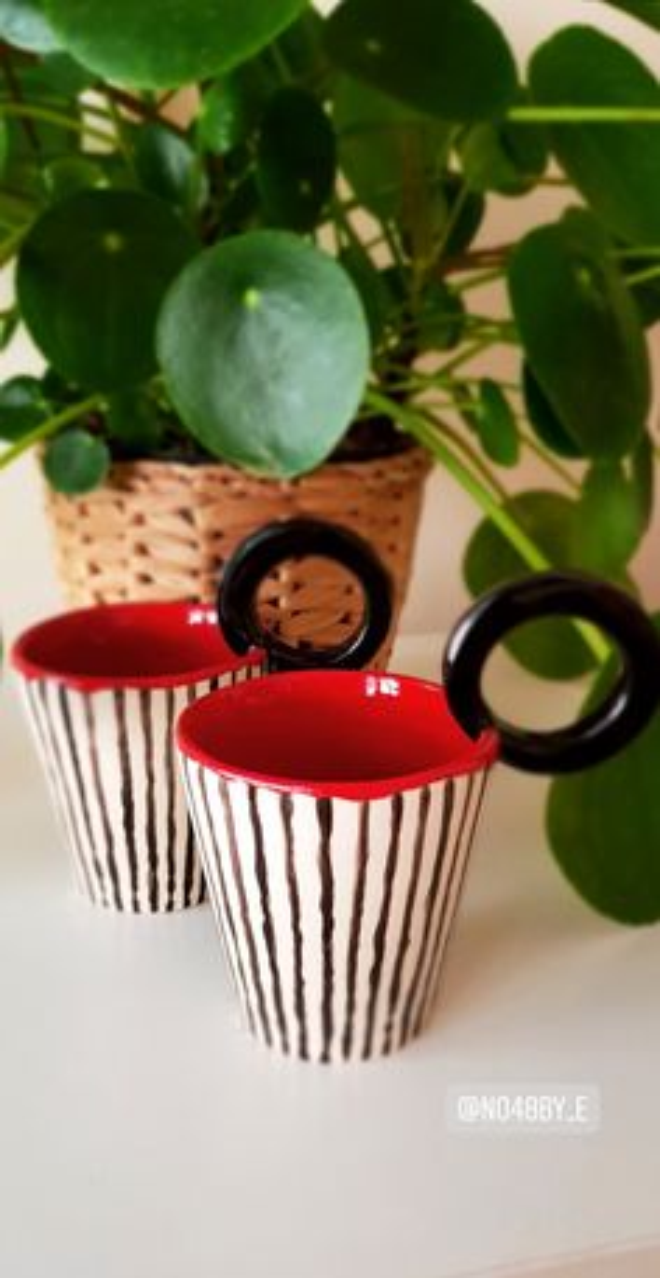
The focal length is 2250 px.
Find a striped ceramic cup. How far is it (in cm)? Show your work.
Pixel: (334, 851)
Edges: (325, 672), (345, 1058)
Span in pixels = √((345 − 325)² + (1058 − 672)²) = 387 px
Actual span ≈ 11.0 cm
Distance from the camera = focal length × actual span ÷ span in pixels = 2250 × 11.0 ÷ 387 = 64.0 cm
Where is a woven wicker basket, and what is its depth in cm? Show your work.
Pixel: (216, 515)
Edges: (54, 538), (415, 532)
Span in pixels = √((415 − 54)² + (538 − 532)²) = 361 px
Actual span ≈ 13.5 cm
Distance from the camera = focal length × actual span ÷ span in pixels = 2250 × 13.5 ÷ 361 = 84.1 cm
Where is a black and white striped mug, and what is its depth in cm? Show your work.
Pixel: (124, 739)
Edges: (118, 605), (130, 910)
Span in pixels = √((130 − 118)² + (910 − 605)²) = 305 px
Actual span ≈ 9.9 cm
Distance from the camera = focal length × actual span ÷ span in pixels = 2250 × 9.9 ÷ 305 = 73.0 cm
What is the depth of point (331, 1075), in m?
0.648
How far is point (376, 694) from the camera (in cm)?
67.8
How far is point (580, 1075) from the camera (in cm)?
64.8
